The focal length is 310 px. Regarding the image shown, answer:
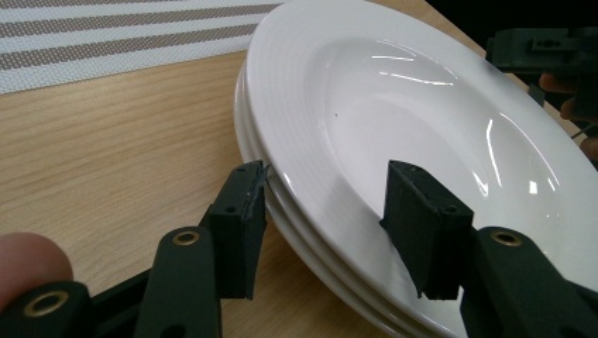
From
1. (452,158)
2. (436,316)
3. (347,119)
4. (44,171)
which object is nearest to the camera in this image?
(436,316)

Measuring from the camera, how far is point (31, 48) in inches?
5.93

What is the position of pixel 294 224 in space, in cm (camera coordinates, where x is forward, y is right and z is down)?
(9.2, -0.1, 1.7)

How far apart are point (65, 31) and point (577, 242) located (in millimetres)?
289

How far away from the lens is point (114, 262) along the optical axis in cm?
11.3

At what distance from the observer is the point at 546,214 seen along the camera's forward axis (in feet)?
0.559

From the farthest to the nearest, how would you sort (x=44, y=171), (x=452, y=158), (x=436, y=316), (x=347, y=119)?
(x=452, y=158)
(x=347, y=119)
(x=44, y=171)
(x=436, y=316)

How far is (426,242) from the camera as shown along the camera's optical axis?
0.234 ft

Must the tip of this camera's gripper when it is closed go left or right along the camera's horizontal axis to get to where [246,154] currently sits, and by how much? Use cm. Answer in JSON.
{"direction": "left", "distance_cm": 2.8}

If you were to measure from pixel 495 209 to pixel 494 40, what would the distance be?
0.396 ft

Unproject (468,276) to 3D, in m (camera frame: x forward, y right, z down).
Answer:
(0.069, 0.039, 0.025)

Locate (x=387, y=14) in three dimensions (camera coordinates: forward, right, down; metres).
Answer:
(0.204, 0.060, -0.103)

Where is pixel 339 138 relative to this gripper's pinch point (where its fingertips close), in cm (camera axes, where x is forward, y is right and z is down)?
(5.0, 1.1, -2.2)

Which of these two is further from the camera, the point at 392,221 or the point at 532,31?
the point at 532,31

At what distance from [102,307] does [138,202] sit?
0.246 ft

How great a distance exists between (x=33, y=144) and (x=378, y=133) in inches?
6.58

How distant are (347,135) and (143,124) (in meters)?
0.105

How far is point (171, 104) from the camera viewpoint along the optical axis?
163mm

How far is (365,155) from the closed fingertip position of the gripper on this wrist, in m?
0.063

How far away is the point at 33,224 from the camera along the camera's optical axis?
0.111 m

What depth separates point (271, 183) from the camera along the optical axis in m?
0.095

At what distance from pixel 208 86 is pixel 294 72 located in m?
0.074

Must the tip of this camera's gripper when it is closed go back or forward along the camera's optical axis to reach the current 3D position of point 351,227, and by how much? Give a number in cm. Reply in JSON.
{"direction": "back", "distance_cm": 2.1}

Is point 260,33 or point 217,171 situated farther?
point 217,171

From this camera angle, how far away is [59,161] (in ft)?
0.414

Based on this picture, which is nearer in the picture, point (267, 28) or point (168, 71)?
point (267, 28)

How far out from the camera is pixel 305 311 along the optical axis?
0.128 meters
